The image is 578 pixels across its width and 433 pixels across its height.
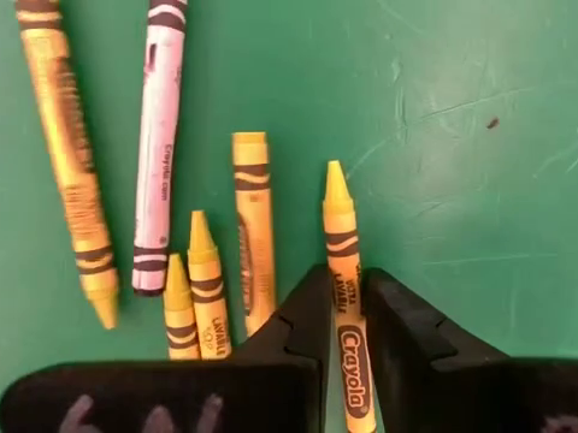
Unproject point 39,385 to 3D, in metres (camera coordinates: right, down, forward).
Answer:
(-0.024, 0.016, 0.038)

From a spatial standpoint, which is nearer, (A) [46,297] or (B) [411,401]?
(B) [411,401]

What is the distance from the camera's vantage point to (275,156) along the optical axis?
0.104 metres

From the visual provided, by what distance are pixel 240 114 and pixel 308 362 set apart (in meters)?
0.067

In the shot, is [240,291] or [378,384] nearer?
[378,384]

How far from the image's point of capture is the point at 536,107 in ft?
0.322

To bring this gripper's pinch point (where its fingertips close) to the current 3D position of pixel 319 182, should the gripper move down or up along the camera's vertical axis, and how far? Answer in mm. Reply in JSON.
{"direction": "up", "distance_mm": 28}

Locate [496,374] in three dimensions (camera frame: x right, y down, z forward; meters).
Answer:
(0.023, 0.018, 0.042)

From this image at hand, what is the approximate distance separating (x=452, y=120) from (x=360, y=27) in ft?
0.110

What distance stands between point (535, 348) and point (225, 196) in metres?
0.100

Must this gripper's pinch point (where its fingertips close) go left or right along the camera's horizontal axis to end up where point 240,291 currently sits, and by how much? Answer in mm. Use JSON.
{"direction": "left", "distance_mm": 30}

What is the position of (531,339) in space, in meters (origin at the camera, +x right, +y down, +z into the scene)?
(0.071, 0.036, 0.110)

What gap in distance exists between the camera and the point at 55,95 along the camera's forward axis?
98mm

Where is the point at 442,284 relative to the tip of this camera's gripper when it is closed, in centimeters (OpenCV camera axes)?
(2.7, 0.1, 0.0)

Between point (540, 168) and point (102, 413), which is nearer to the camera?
point (102, 413)

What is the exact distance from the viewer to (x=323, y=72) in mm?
99

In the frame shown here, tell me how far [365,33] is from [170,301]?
8.6cm

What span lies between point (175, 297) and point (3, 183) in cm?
5.5

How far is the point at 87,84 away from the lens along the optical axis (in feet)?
0.336

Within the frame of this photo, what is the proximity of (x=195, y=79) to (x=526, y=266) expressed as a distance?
0.339 ft

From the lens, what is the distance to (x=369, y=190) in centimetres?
10.5

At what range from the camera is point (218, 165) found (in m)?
0.105

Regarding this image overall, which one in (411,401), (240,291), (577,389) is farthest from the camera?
(240,291)

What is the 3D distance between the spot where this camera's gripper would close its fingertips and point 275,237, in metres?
0.024

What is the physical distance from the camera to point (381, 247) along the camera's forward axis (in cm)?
10.8

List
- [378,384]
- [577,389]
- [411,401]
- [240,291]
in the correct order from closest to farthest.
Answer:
[577,389]
[411,401]
[378,384]
[240,291]

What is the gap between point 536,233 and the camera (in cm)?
10.5
